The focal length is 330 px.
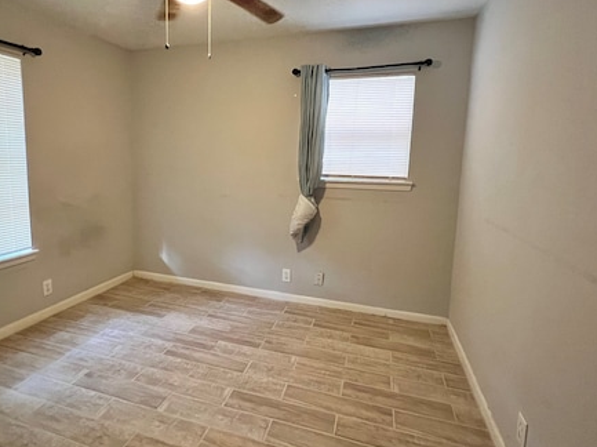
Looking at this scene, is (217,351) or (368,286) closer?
(217,351)

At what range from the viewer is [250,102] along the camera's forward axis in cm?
309

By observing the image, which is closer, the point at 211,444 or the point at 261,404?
the point at 211,444

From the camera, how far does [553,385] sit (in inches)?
56.0

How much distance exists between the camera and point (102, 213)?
10.3 feet

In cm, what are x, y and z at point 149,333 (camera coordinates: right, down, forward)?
(-122, 86, 259)

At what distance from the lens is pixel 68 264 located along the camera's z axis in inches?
110

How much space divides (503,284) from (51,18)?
3.63 m

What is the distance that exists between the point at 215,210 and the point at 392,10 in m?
2.32

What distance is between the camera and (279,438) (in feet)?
5.80

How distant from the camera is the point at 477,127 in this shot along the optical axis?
250 cm

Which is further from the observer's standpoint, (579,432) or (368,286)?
(368,286)

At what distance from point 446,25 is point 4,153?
3539 millimetres

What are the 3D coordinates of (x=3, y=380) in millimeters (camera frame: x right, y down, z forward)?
(-1835, 960, 1891)

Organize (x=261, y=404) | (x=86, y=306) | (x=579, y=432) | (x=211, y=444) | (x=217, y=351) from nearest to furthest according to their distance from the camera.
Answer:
(x=579, y=432) → (x=211, y=444) → (x=261, y=404) → (x=217, y=351) → (x=86, y=306)

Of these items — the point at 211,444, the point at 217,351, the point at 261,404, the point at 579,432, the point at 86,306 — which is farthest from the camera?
the point at 86,306

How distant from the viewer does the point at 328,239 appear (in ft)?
10.5

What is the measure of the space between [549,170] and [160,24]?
2808 mm

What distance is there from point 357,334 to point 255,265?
3.79 ft

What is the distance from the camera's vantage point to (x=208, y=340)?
258 centimetres

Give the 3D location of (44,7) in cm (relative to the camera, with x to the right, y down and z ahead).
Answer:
(-192, -164, 213)

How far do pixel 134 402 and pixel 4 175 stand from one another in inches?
74.2

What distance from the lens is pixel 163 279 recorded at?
366 cm
